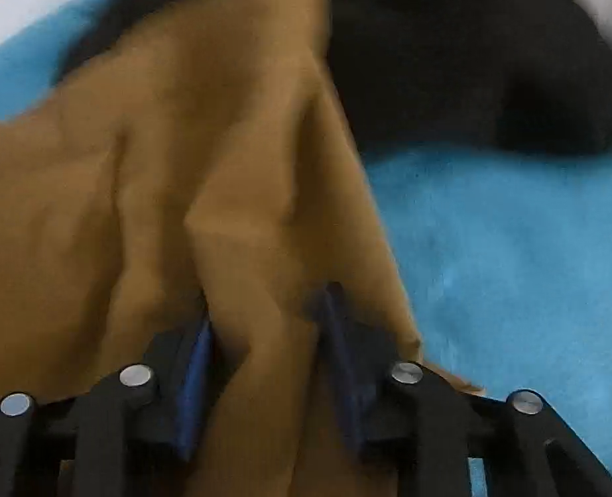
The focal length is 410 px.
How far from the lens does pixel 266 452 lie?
3.28 inches

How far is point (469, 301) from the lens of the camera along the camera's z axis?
0.11 meters

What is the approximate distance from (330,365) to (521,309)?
0.193ft

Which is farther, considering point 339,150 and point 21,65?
point 21,65

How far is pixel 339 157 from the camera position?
0.11m

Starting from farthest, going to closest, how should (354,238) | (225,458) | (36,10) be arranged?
(36,10) → (354,238) → (225,458)

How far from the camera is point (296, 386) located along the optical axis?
93mm

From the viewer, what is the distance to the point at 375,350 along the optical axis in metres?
0.09

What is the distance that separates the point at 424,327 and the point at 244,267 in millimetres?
54

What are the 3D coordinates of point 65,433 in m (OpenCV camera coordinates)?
(-0.044, 0.036, 0.062)

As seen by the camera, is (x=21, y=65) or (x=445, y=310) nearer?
(x=445, y=310)

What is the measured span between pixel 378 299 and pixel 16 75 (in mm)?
452

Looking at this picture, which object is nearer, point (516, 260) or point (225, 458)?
point (225, 458)

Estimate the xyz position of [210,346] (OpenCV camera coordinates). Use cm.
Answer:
(-2.3, 2.5, 9.7)

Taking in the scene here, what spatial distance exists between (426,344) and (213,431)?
6.2 cm

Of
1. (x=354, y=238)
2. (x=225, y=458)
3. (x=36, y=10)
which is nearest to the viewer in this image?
(x=225, y=458)

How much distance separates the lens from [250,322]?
99 mm

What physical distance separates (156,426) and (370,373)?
0.04 m

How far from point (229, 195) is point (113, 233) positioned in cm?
4.8

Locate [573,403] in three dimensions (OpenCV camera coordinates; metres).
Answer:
(0.073, 0.043, 0.088)

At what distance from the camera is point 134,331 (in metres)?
0.11

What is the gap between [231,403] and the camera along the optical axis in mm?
88

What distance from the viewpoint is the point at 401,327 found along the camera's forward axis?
0.10 meters
